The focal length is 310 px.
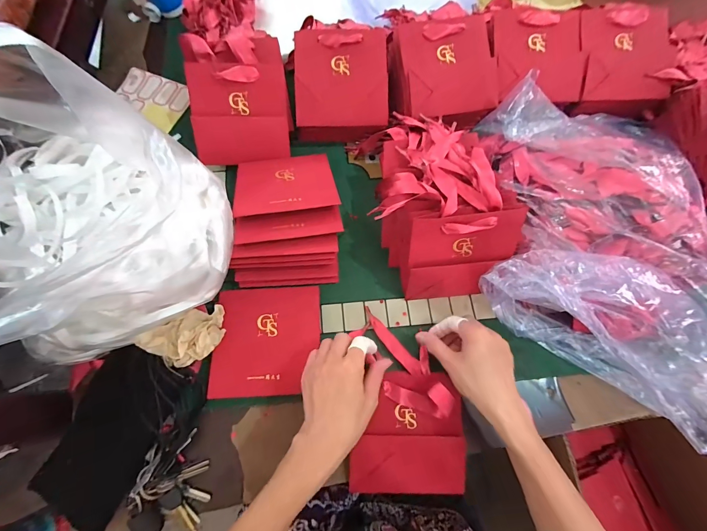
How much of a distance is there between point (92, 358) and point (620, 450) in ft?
3.31

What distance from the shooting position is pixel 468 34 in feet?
1.56

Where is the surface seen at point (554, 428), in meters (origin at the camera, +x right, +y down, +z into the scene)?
(0.256, 0.208, 0.411)

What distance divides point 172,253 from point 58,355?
0.21 metres

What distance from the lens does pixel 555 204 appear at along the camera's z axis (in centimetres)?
41.6

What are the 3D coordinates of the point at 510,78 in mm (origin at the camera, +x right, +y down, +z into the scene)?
(242, -289, 485)

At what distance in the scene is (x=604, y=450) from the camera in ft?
2.25

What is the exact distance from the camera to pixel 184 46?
44.1cm

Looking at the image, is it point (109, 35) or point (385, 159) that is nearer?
point (385, 159)

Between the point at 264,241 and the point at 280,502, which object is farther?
the point at 264,241

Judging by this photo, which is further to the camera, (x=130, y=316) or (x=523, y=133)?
(x=523, y=133)

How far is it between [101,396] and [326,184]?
0.37m

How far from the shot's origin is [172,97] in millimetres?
538

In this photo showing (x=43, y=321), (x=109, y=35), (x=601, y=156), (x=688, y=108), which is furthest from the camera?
(x=109, y=35)

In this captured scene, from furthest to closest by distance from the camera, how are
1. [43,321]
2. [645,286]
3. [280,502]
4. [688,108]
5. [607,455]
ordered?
[607,455]
[688,108]
[645,286]
[280,502]
[43,321]

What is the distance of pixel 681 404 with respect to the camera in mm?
335

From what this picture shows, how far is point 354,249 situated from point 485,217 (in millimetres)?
190

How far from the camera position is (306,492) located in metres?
0.30

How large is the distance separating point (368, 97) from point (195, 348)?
426 millimetres

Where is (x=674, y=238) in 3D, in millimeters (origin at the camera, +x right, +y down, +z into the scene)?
(393, -34, 393)

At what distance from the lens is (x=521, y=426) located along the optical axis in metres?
0.33

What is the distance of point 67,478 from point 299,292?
327mm

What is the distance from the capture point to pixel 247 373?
401 mm
